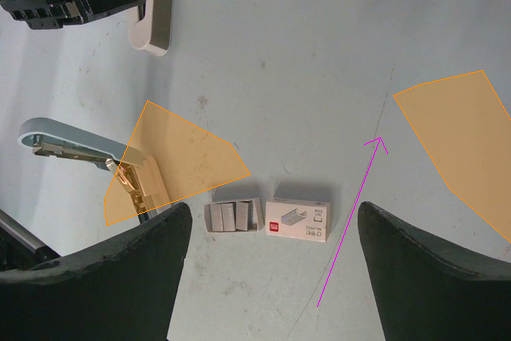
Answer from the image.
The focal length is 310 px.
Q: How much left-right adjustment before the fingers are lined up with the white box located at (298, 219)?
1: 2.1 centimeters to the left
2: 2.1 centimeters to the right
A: 2
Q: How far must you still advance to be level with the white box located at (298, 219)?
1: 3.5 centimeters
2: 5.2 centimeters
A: 2
